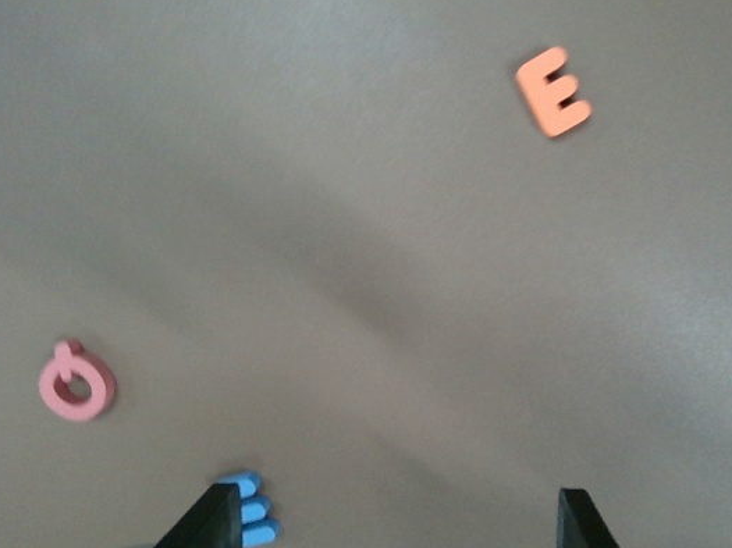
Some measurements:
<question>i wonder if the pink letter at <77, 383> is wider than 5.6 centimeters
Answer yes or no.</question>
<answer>No</answer>
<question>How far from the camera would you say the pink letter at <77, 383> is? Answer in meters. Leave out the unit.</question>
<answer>0.263</answer>
